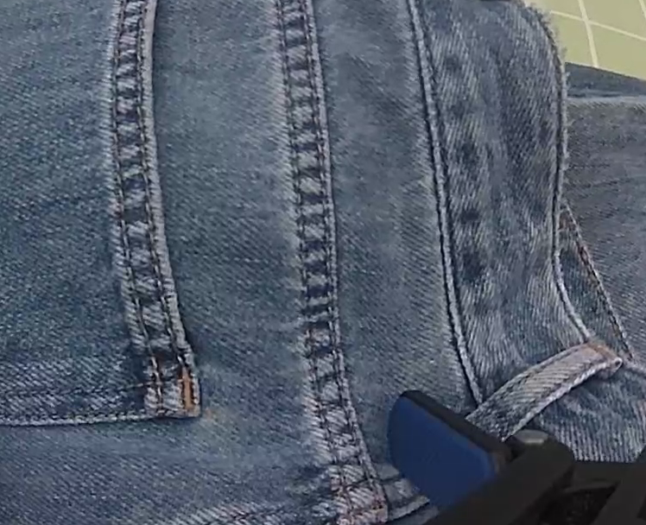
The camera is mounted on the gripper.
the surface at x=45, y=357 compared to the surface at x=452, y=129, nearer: The surface at x=45, y=357.
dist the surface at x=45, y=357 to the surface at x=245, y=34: 9.1cm.
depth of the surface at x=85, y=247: 13.0cm.
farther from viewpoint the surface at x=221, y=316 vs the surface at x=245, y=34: The surface at x=245, y=34.
